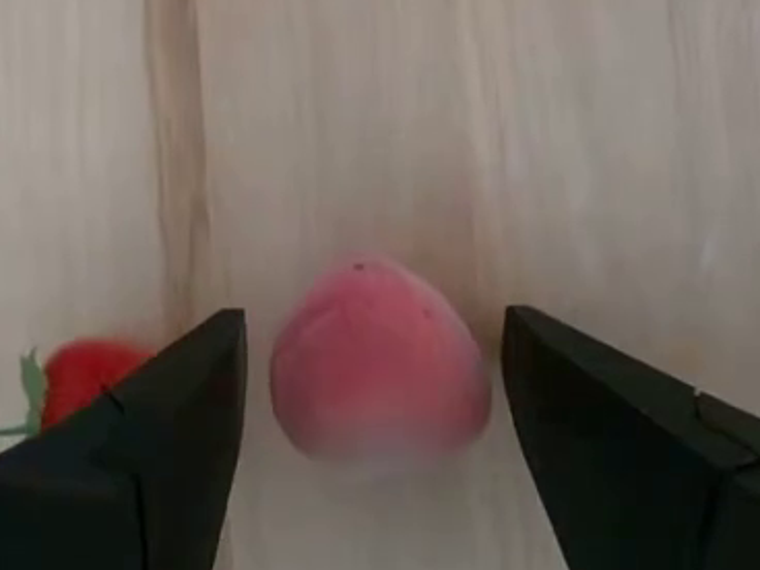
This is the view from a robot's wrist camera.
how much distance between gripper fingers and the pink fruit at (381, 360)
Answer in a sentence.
The pink fruit at (381, 360) is located 0.014 m from the end effector's fingertips.
